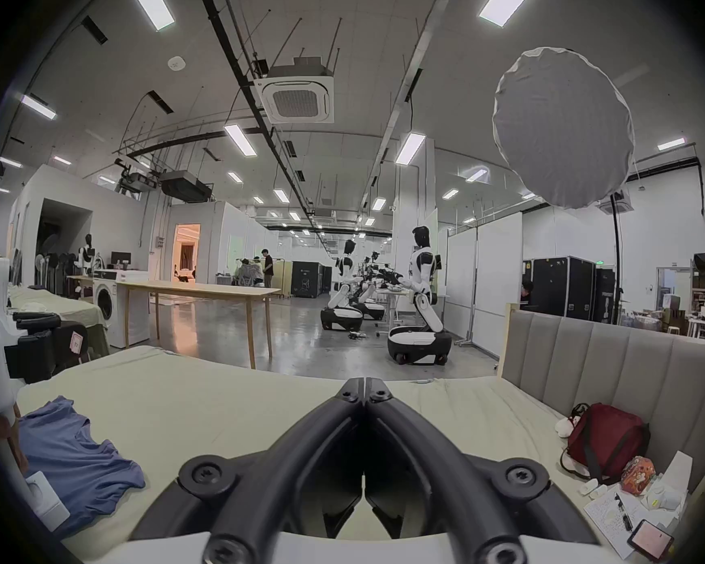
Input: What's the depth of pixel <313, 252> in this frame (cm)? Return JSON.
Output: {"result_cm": 838.2}
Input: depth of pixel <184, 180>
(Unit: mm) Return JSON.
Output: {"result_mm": 4846}
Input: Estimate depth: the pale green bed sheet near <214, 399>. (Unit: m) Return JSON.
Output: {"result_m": 0.637}
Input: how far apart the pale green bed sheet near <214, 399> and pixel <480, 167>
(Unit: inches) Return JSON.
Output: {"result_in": 340.9}
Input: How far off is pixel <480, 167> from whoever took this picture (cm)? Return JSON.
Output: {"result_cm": 638.7}
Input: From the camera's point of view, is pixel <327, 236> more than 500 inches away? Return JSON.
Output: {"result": false}
